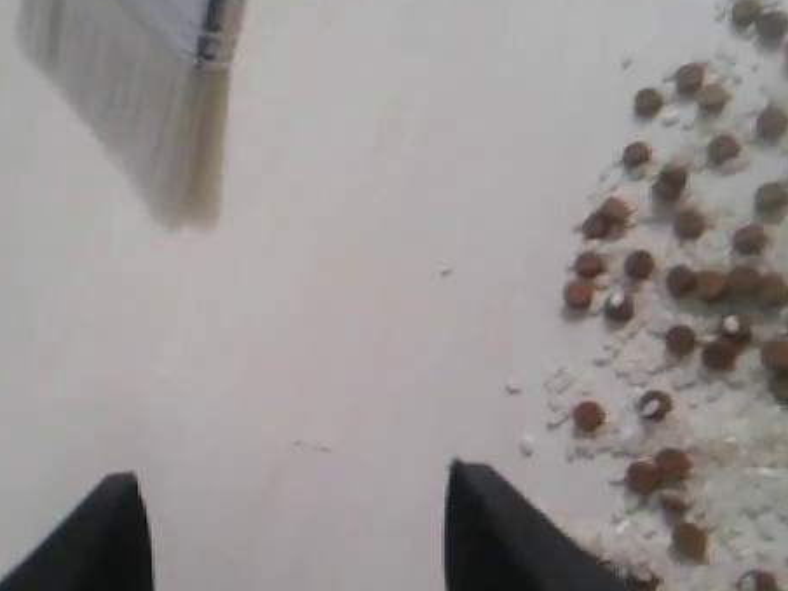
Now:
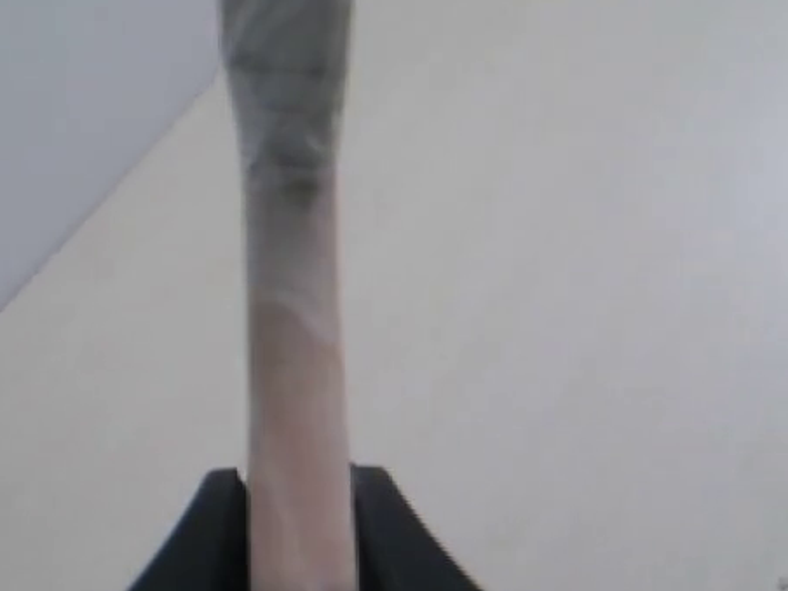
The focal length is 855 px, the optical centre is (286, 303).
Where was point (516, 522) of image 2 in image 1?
[387, 127]
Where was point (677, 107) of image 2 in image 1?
out of view
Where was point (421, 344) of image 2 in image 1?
[273, 21]
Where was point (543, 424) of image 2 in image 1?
[391, 37]
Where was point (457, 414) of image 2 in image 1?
[318, 64]
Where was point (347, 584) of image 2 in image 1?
moved
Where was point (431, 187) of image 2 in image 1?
out of view
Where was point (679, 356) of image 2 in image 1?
out of view
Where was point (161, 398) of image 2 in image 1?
[69, 170]
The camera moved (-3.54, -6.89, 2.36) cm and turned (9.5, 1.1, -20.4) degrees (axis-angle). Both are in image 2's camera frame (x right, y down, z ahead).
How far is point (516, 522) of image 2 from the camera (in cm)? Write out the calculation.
In image 1: (387, 127)
Lens distortion: small
With the camera's turn undone = (387, 127) rotated by (-9.5, -1.1, 20.4) degrees = (398, 311)
Disparity in y = 311 - 522 = -211 px
Pixels from centre = 311 - 303 = 8 px
Depth = (focal length * move down - pixels from centre * move ahead) / disparity = (855 * (-6.89) - 8 * 2.36) / (-211) = (-5890.95 - 18.88) / (-211) = -5909.83 / (-211) = 28.0 cm
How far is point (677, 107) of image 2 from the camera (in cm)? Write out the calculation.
In image 1: out of view, so can't triangulate
Estimated depth ≈ 37.4 cm
